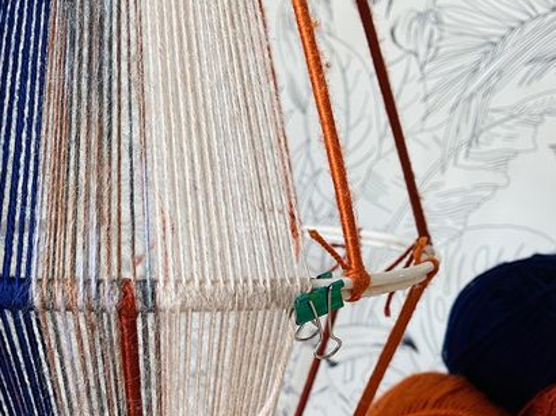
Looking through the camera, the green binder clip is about 41.2 cm away.
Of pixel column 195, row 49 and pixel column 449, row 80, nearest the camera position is pixel column 195, row 49.
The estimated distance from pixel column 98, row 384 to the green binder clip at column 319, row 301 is 8.1 cm.
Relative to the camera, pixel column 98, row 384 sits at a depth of 42.4 cm.
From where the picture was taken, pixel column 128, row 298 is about 39.8 cm away.
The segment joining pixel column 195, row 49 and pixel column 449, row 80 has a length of 26.6 cm.
